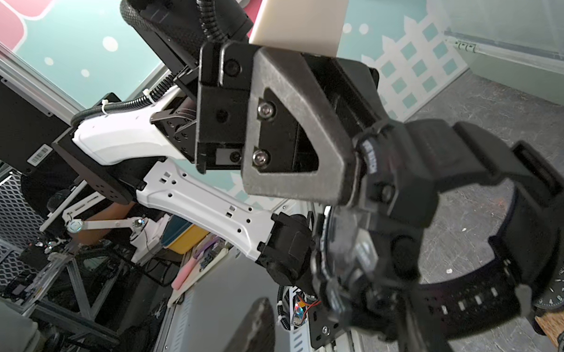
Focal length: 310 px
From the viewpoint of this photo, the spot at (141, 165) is 468 mm away.
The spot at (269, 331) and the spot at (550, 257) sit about 102 mm from each other.
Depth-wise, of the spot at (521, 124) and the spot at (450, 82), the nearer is the spot at (521, 124).
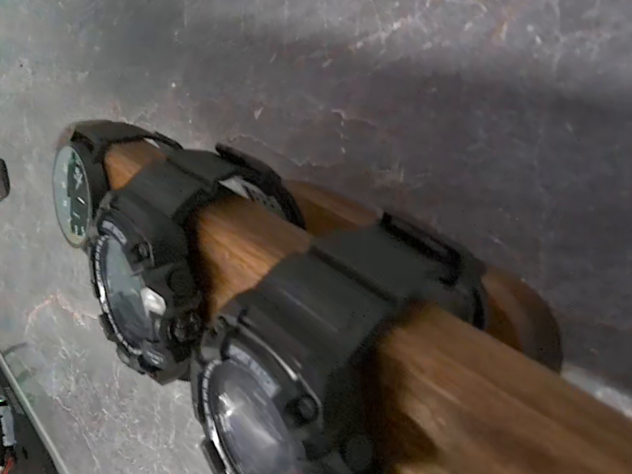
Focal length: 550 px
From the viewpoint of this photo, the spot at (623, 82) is 183 mm away.
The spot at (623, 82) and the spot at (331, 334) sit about 118 mm from each other.
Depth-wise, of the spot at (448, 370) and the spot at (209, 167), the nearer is the spot at (448, 370).
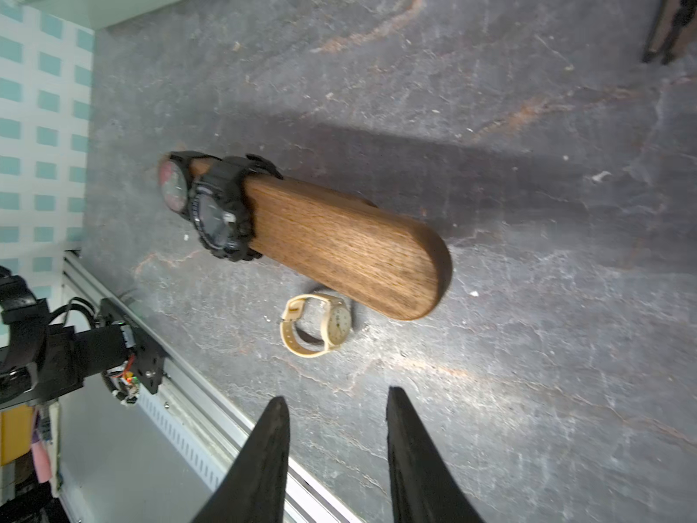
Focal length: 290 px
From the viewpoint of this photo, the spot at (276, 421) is 83 mm away.
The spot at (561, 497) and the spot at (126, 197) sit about 604 mm from each other.
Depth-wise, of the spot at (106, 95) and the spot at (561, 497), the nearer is the spot at (561, 497).
